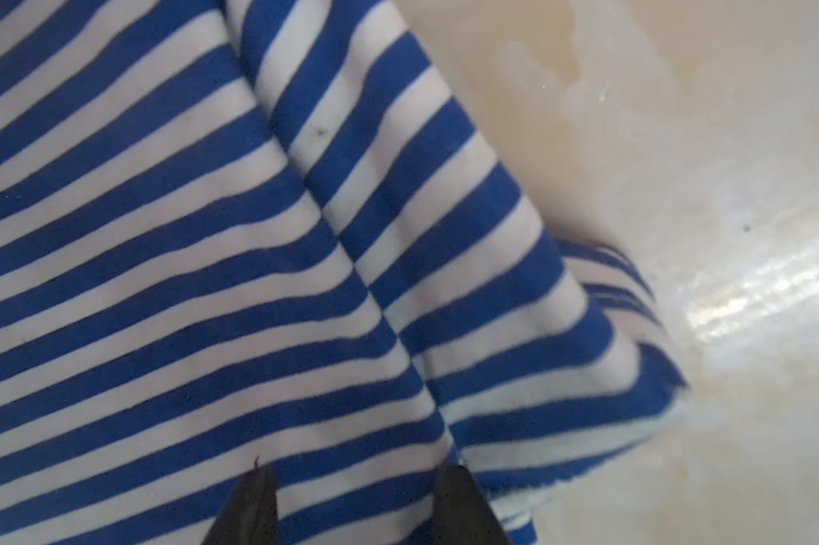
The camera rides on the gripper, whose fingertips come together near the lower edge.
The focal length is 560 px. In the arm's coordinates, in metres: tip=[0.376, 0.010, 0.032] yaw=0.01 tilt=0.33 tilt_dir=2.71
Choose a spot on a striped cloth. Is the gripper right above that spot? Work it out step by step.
Striped cloth: pixel (38, 213)
Spot straight below the gripper: (339, 518)
Gap right in the picture ≈ -0.056 m
Gap up in the picture ≈ 0.045 m
Picture right, in the arm's axes = (cos(yaw), sin(yaw)) = (cos(0.01), sin(0.01)) = (1.000, 0.010)
Picture up, in the arm's axes = (-sin(yaw), cos(yaw)) = (-0.010, 1.000)
Move = gap right × picture right + gap up × picture up = -0.056 × (1.000, 0.010) + 0.045 × (-0.010, 1.000) = (-0.056, 0.044) m
New position = tip + move = (0.376, 0.010) + (-0.056, 0.044) = (0.320, 0.054) m
Length of the move = √((-0.056)² + 0.044²) = 0.071 m
Lined up (within 0.02 m)? 0.071 ≥ 0.02, so no
